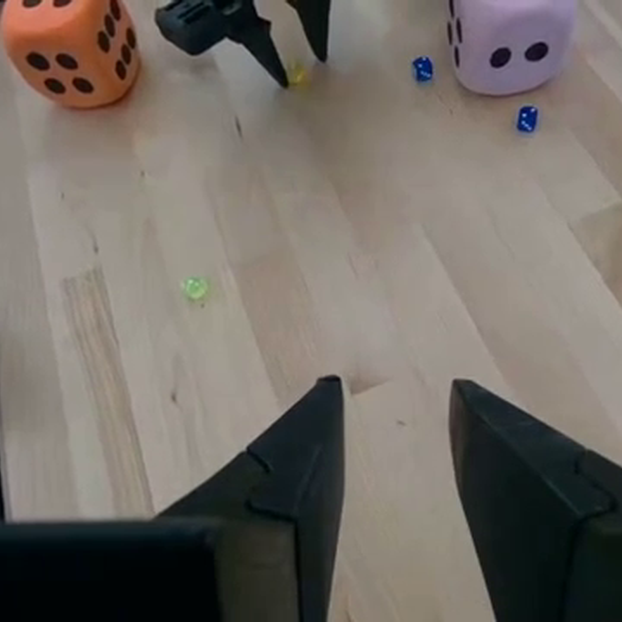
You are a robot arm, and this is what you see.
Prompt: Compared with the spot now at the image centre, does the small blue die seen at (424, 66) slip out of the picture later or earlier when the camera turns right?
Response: later

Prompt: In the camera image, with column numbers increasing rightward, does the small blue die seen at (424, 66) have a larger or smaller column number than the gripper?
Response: larger

